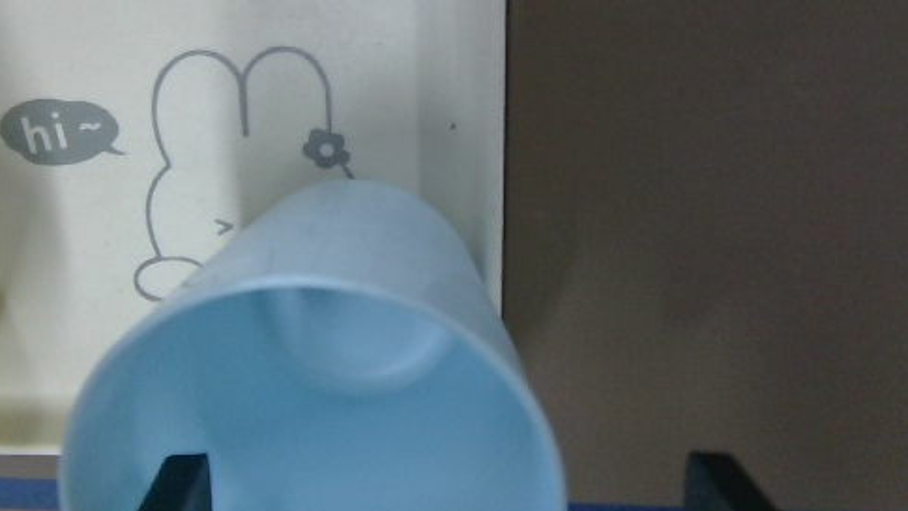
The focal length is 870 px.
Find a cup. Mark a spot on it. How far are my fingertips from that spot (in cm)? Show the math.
Where the fingertips would meet: pixel (457, 479), depth ~ 16.0 cm
Cup: pixel (334, 360), depth ~ 21.4 cm
Forward = object depth - fingertip depth = 21.4 - 16.0 = 5.4 cm
Right of the fingertips ~ -2.6 cm
Down from the fingertips ~ -1.0 cm
Straight-line distance = sqrt(forward**2 + right**2 + down**2) = sqrt(5.4**2 + (-2.6)**2 + (-1.0)**2) = 6.1 cm
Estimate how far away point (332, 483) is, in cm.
18.1
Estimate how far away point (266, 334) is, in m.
0.21
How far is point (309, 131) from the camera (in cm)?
20.2
